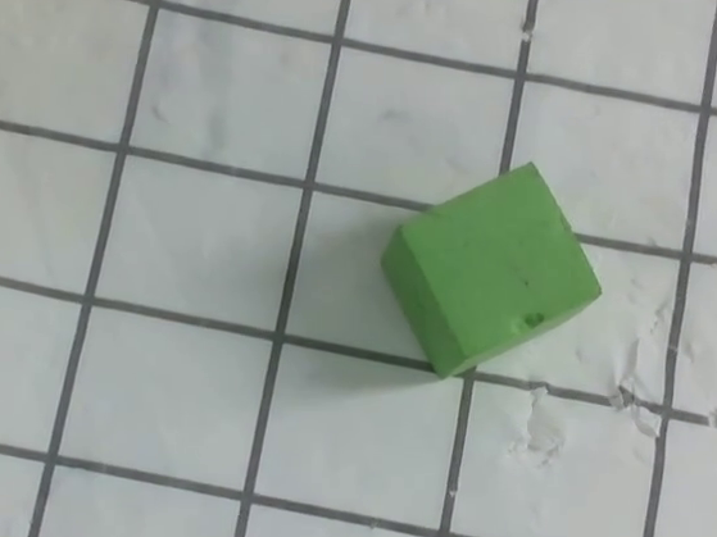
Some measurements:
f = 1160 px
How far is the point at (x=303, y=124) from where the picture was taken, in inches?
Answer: 11.9in
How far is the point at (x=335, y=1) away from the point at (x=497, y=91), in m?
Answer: 0.048m
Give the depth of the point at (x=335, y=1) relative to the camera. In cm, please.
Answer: 31.2cm
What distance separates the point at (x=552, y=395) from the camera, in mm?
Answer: 289mm
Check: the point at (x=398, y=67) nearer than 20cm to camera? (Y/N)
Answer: N
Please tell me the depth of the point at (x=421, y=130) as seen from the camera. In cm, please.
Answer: 30.5cm
